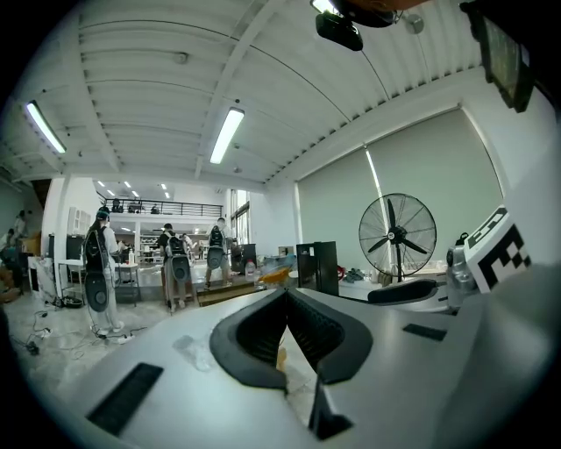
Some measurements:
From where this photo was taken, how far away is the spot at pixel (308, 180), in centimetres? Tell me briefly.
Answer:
281 centimetres from the camera.
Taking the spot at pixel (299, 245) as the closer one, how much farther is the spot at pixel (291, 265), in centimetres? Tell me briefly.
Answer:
Looks like 86 centimetres.
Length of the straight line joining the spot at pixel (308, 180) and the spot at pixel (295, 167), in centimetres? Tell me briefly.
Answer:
I'd say 40 centimetres.
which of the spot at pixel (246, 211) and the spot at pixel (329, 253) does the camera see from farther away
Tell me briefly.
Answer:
That's the spot at pixel (246, 211).
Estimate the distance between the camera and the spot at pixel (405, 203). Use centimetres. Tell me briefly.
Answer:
95 centimetres or so.
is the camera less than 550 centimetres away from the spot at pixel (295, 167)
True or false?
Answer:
true
